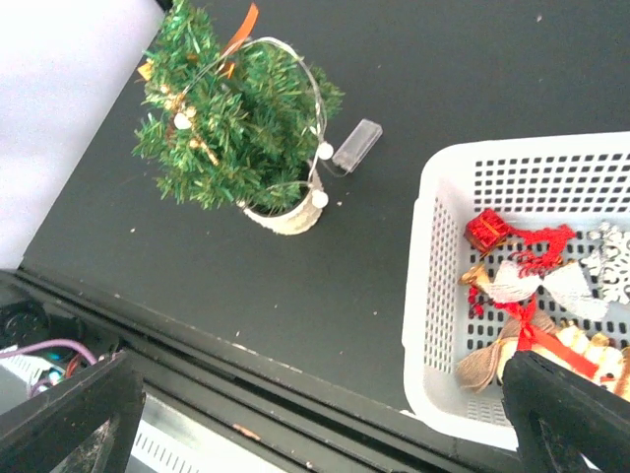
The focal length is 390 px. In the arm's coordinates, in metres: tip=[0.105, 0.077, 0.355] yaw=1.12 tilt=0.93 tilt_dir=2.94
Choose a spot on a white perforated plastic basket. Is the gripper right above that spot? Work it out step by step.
White perforated plastic basket: pixel (418, 296)
Spot straight below the gripper: (418, 404)
Error right in the image: about 0.009 m
Error up in the image: about 0.088 m
Image right, in the arm's axes = (cos(yaw), sin(yaw)) = (cos(1.12), sin(1.12)) = (0.436, 0.900)
Image up, in the arm's axes = (-sin(yaw), cos(yaw)) = (-0.900, 0.436)
Move = error right * image right + error up * image up = 0.009 * (0.436, 0.900) + 0.088 * (-0.900, 0.436) = (-0.075, 0.046) m
Goal = tip + move = (0.105, 0.077) + (-0.075, 0.046) = (0.030, 0.123) m
Length of the move = sqrt((-0.075)^2 + 0.046^2) = 0.088 m
Lined up (within 0.02 m)? 0.088 >= 0.02, so no
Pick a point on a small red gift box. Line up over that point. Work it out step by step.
Small red gift box: pixel (485, 230)
Spot straight below the gripper: (418, 404)
Error right in the image: about 0.082 m
Error up in the image: about 0.171 m
Image right, in the arm's axes = (cos(yaw), sin(yaw)) = (cos(1.12), sin(1.12)) = (0.436, 0.900)
Image up, in the arm's axes = (-sin(yaw), cos(yaw)) = (-0.900, 0.436)
Move = error right * image right + error up * image up = 0.082 * (0.436, 0.900) + 0.171 * (-0.900, 0.436) = (-0.118, 0.148) m
Goal = tip + move = (0.105, 0.077) + (-0.118, 0.148) = (-0.013, 0.225) m
Length of the move = sqrt((-0.118)^2 + 0.148^2) = 0.189 m
Lined up already (within 0.02 m)? 0.189 >= 0.02, so no
